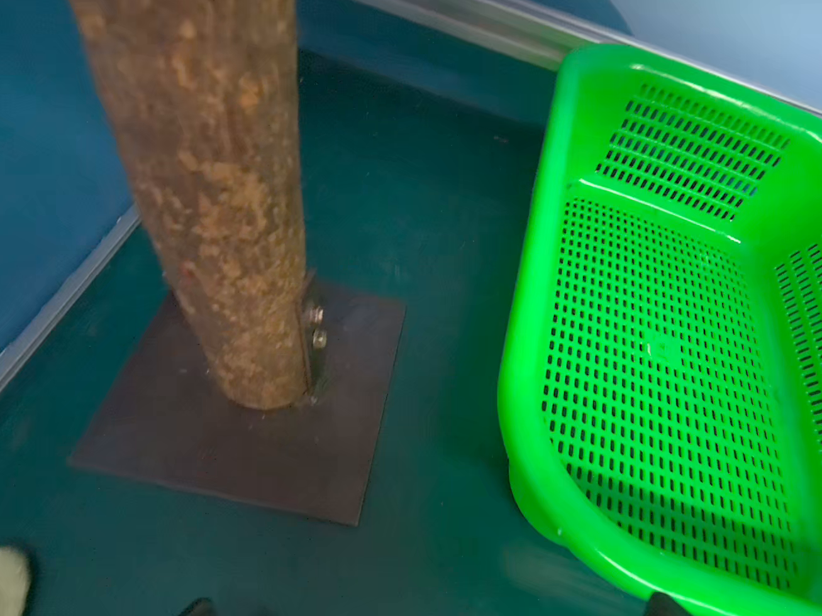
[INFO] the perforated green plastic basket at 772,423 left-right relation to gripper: right
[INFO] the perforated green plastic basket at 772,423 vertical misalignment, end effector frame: down: 3 in
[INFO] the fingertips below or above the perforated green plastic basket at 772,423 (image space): below
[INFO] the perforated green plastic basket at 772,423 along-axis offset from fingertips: 7 in
